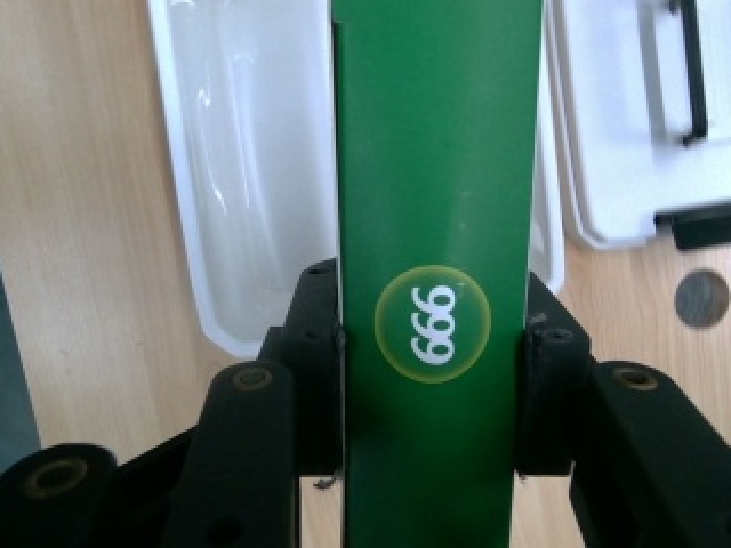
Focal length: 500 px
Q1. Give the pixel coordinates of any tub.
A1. (x=234, y=172)

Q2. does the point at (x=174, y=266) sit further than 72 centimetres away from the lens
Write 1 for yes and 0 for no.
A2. 0

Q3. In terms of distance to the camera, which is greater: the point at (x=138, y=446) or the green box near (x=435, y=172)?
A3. point at (x=138, y=446)

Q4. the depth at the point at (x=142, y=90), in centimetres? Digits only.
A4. 33.8

